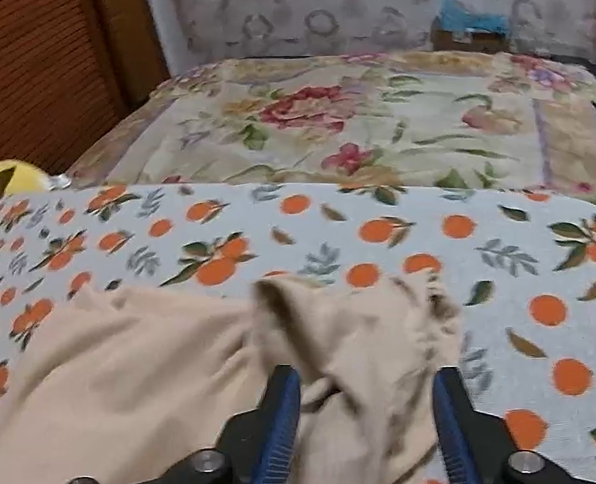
Which is the far one, pixel (466, 279) or pixel (472, 18)? Answer in a sentence.
=> My answer is pixel (472, 18).
Give the 3D distance separating pixel (459, 183) and pixel (32, 250). Use meters. Tell me briefly.
=> Around 0.649 m, point to point.
Tell me by how much pixel (459, 183) is farther from the camera than pixel (32, 250). Use meters. Answer in a sentence.
=> Pixel (459, 183) is 0.371 m farther back.
What's the z-distance of pixel (244, 31) from the camera in meters? Answer in a sentence.
=> It's 1.915 m away.
Pixel (210, 33) closer than 4 m to the lens?
=> yes
how far apart pixel (472, 18) and pixel (437, 230)
Use meters. Tell me briefly.
=> About 1.696 m apart.
